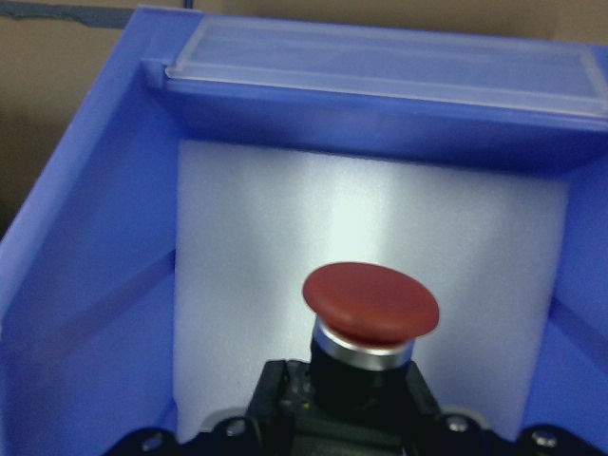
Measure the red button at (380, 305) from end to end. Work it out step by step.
True size ~ 4.1 cm
Opposite edges: (305, 299), (438, 310)
Size in the image = sqrt((438 - 305)**2 + (310 - 299)**2) = 133 px
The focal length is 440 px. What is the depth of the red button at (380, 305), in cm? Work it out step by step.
Depth = focal length * true size / size in the image = 440 * 4.1 / 133 = 13.6 cm
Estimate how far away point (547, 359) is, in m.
0.197
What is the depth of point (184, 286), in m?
0.216
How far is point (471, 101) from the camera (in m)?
0.153
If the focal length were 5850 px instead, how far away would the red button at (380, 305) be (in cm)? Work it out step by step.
Depth = focal length * true size / size in the image = 5850 * 4.1 / 133 = 180.3 cm
